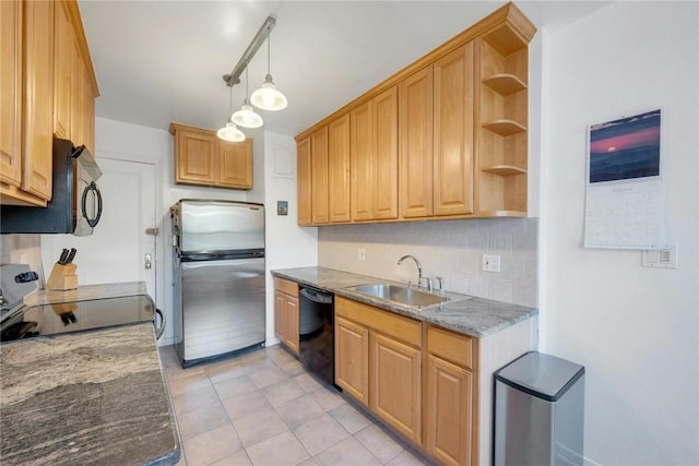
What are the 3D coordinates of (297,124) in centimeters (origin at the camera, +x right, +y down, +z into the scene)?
(-56, -116, 317)

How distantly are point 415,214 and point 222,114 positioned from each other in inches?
84.3

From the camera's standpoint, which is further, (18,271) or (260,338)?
(260,338)

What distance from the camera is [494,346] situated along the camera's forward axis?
1.47 m

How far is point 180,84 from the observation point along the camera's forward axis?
2303 mm

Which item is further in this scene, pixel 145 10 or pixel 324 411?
pixel 324 411

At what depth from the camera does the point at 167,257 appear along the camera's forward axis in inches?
131

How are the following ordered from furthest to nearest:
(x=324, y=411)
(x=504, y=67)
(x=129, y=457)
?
(x=324, y=411) → (x=504, y=67) → (x=129, y=457)

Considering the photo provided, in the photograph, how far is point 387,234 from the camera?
2.78m

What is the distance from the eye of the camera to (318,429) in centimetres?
198

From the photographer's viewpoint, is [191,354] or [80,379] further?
[191,354]

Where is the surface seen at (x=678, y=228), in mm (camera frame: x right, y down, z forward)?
(1493, -20, 1335)

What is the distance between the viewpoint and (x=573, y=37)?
1.64 meters

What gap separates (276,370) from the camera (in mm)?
2791

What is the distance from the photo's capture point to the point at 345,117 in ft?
9.02

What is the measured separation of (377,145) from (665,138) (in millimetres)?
1649

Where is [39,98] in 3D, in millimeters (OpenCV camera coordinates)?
(-1046, -454, 995)

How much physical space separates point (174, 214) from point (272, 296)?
4.43ft

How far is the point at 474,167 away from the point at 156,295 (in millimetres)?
3418

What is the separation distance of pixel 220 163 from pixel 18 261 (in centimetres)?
191

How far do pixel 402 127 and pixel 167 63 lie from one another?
5.56 ft

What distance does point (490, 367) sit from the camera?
4.79 ft

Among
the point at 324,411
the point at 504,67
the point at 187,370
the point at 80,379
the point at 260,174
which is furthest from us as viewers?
the point at 260,174
